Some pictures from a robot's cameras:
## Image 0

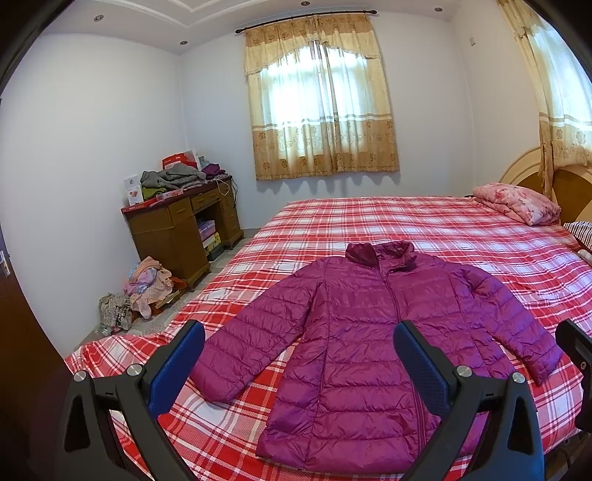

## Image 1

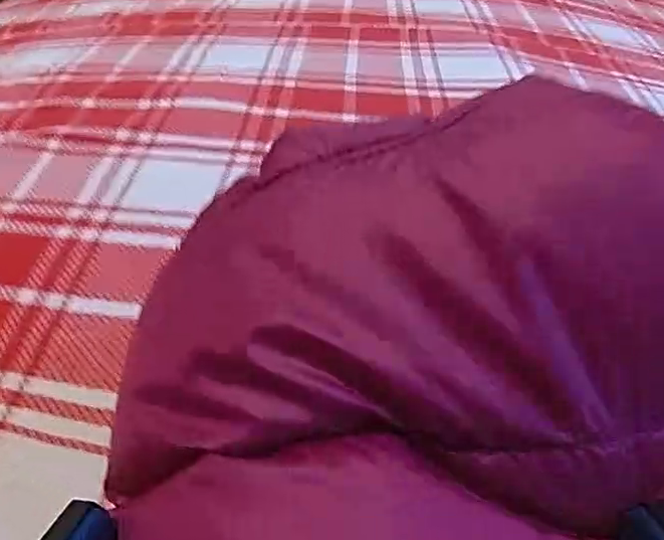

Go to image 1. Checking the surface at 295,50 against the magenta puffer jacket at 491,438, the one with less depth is the magenta puffer jacket at 491,438.
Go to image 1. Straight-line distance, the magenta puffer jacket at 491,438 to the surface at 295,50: 1.3 feet.
